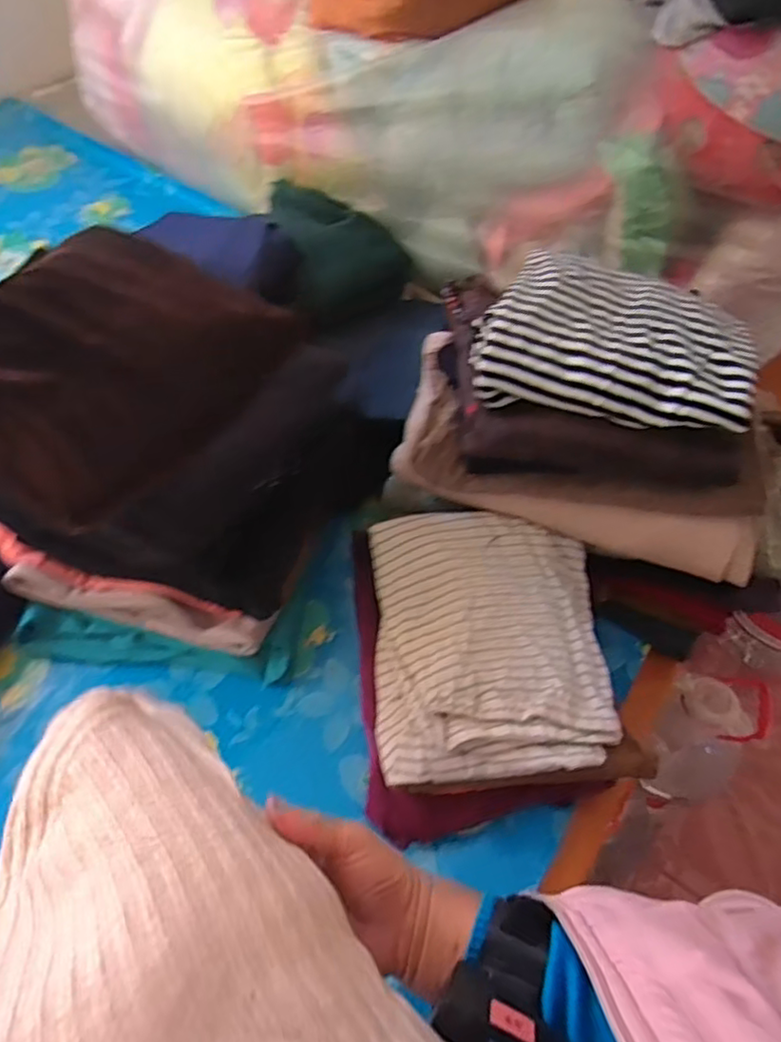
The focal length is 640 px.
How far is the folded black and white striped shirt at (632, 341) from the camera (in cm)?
63.4
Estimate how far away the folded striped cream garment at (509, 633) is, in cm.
69.8
